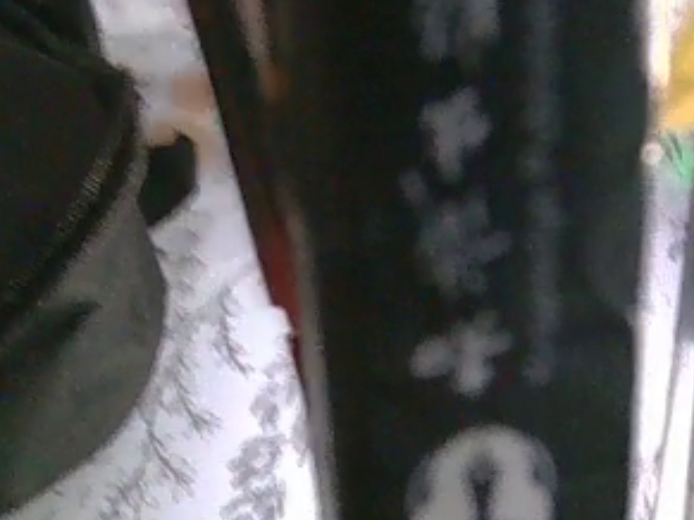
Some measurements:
- Between point (x=84, y=156) and the round white emblem near (x=480, y=497), which is at greater depth?
- Point (x=84, y=156)
- Distance of the black book near (x=475, y=192) from the lens?
- 0.042 m
- Which has more distance from the camera: point (x=3, y=237) or point (x=103, y=497)?
- Point (x=103, y=497)
- please estimate depth for point (x=191, y=122)
- 0.473 m
- Camera distance of point (x=22, y=385)?
- 0.300 m
- Is point (x=490, y=349) further back in the scene than point (x=685, y=201)?
- No
- how far apart the round white emblem near (x=480, y=497) and the black book near (x=475, y=192)
- 0.015 m
